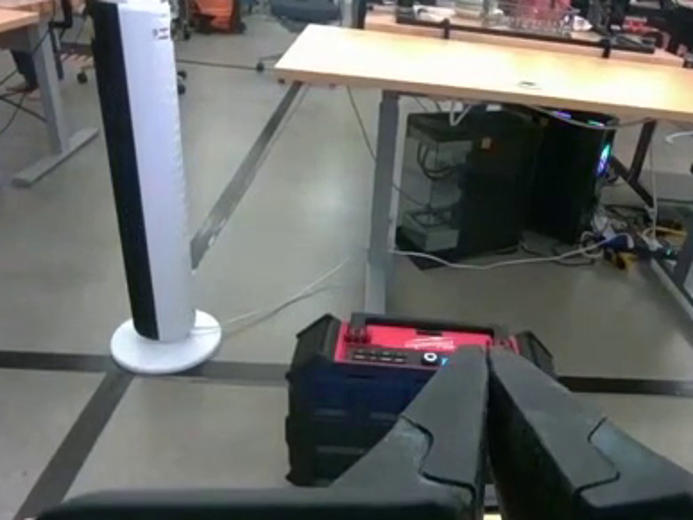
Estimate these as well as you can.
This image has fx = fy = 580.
Input: is the camera less than 100 centimetres away from pixel (283, 259)
Reply YES or NO.
Output: NO.
Input: What's the depth of pixel (491, 31) in this frame?
Output: 209 centimetres.
Input: Estimate depth: pixel (554, 216).
Output: 241 centimetres.
Input: Along the viewing direction, how far away is pixel (530, 85)?
Output: 152 centimetres.
Input: Can you estimate how far pixel (554, 216) is from pixel (670, 164)?
Output: 108 centimetres.
Input: Which lies at the greater depth: pixel (380, 350) or pixel (670, 164)?
Output: Pixel (670, 164).
